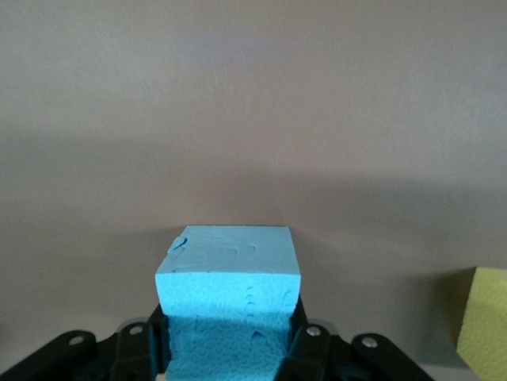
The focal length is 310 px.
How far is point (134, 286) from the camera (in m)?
0.19
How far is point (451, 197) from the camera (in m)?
0.18
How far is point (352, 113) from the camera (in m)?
0.17
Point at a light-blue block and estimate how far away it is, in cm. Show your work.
Position in the image: (227, 281)
Endpoints: (160, 303), (295, 303)
Apparent size = 295 - 160 = 135 px
Physical size ≈ 5.7 cm
Depth = focal length × physical size / apparent size = 310 × 5.7 / 135 = 13.1 cm
